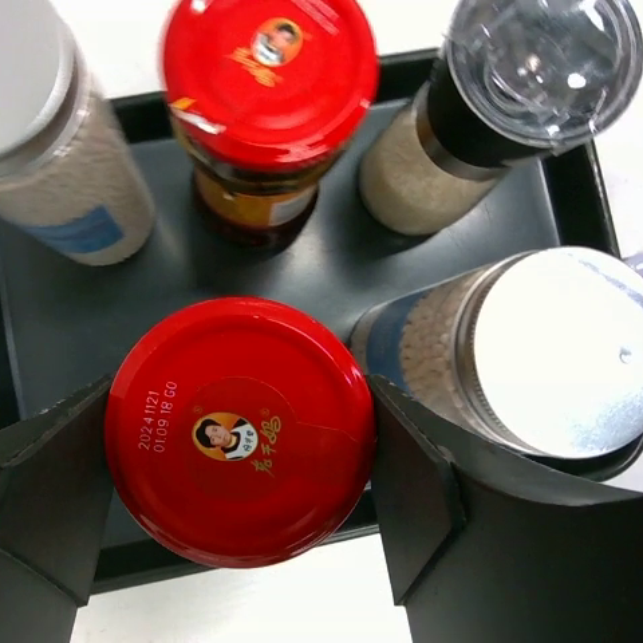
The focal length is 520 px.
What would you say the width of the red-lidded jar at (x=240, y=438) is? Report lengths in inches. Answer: approximately 2.5 inches
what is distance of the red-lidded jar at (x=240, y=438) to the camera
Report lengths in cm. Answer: approximately 12.3 centimeters
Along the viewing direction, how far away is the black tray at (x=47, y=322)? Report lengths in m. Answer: approximately 0.279 meters
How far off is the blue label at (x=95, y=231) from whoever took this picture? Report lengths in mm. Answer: approximately 217 millimeters
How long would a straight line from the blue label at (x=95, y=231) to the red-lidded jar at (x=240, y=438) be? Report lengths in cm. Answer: approximately 13.1 centimeters
